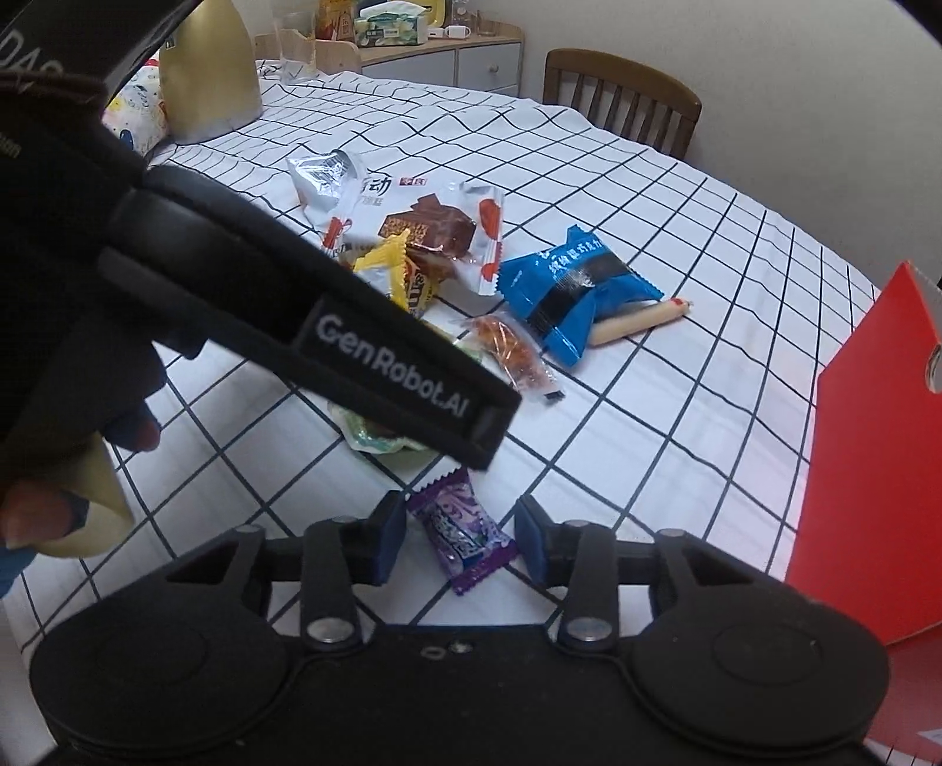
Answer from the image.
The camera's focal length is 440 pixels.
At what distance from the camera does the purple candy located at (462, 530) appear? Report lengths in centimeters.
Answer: About 14.8cm.
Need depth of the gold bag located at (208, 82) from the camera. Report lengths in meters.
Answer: About 0.363m.
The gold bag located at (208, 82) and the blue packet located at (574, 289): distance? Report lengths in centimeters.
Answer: About 52.8cm.
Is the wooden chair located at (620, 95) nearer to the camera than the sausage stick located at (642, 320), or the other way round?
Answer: The sausage stick.
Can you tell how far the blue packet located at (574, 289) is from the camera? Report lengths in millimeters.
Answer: About 194mm.
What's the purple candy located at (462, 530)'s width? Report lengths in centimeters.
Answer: About 2.2cm.
